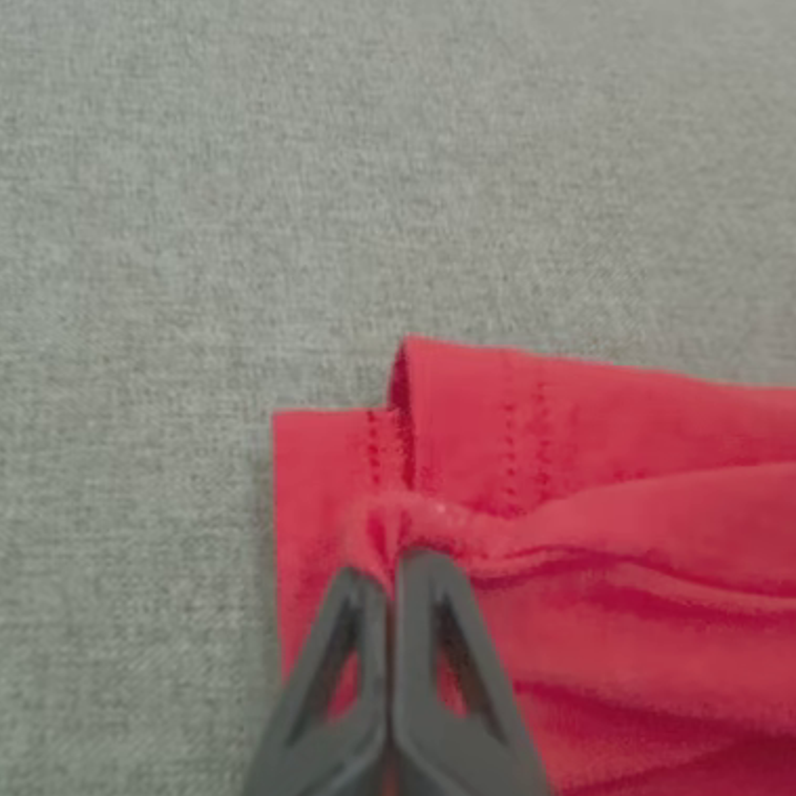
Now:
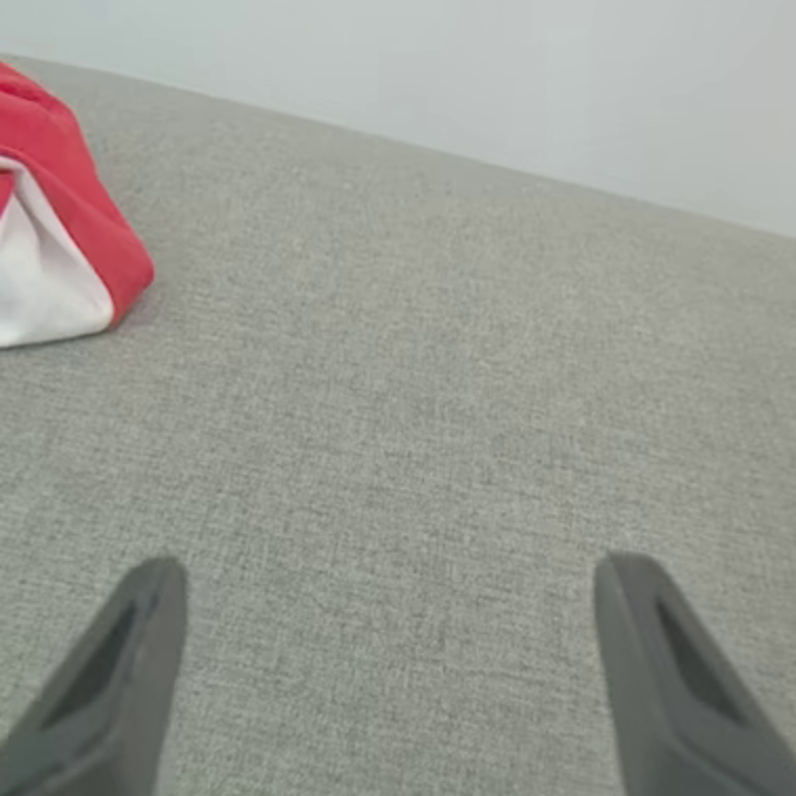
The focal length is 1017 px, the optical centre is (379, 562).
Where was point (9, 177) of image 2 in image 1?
out of view
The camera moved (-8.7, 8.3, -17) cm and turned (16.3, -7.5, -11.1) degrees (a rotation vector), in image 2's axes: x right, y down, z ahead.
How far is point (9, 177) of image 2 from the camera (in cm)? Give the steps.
Same point in image 1: out of view, so can't triangulate
Estimated depth ≈ 25.0 cm
